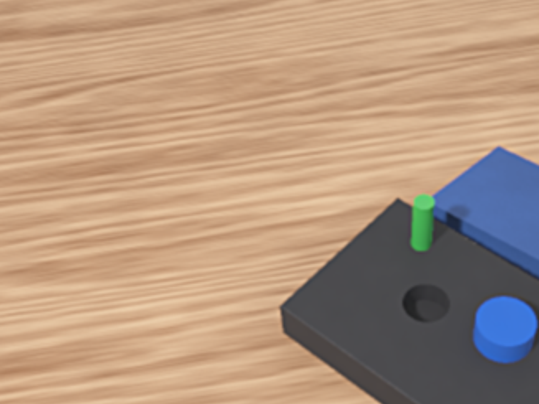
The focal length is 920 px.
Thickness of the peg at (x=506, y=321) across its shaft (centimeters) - 2.2 cm
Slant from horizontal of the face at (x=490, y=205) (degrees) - 15 deg
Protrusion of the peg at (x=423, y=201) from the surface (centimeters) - 2.5 cm
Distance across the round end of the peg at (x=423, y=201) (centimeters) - 0.8 cm
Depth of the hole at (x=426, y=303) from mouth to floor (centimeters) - 1.1 cm
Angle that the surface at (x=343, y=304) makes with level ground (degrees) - 0 deg
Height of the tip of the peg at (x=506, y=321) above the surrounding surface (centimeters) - 1.1 cm
